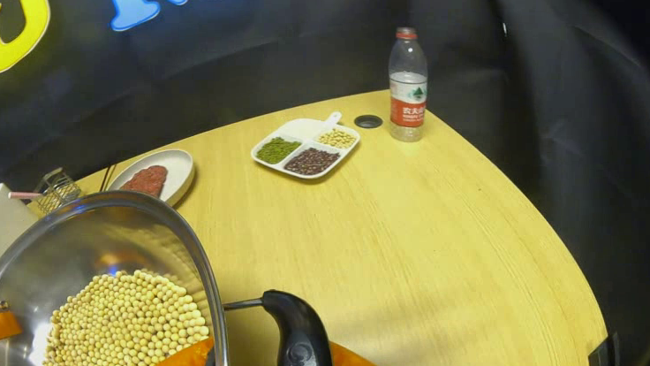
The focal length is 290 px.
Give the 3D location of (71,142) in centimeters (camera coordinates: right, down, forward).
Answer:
(-64.2, -15.3, 51.5)

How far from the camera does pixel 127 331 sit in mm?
143

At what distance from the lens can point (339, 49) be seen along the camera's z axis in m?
0.62

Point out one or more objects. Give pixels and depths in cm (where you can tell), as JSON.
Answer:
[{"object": "divided dish", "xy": [307, 146], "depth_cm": 49.8}, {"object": "water bottle", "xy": [407, 83]}, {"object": "wooden table", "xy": [450, 249], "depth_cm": 31.0}, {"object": "pot", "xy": [52, 268], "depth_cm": 15.3}]

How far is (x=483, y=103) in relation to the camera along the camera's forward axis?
0.72 meters

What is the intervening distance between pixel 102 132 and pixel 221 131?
1.043ft

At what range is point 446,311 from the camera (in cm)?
24.7

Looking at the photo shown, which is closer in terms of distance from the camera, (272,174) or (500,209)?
(500,209)

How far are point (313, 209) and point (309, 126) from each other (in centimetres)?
23.7

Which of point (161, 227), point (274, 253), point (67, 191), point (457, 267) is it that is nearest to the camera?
point (161, 227)

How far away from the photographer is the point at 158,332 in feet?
0.47

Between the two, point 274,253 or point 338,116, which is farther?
point 338,116

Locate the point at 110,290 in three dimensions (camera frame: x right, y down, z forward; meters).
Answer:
(-0.177, 0.099, 0.171)

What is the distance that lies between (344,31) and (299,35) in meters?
0.11

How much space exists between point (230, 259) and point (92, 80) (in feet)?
1.93

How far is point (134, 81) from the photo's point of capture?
0.51m

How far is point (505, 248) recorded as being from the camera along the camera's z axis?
29.9 centimetres

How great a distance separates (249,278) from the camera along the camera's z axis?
1.000 ft
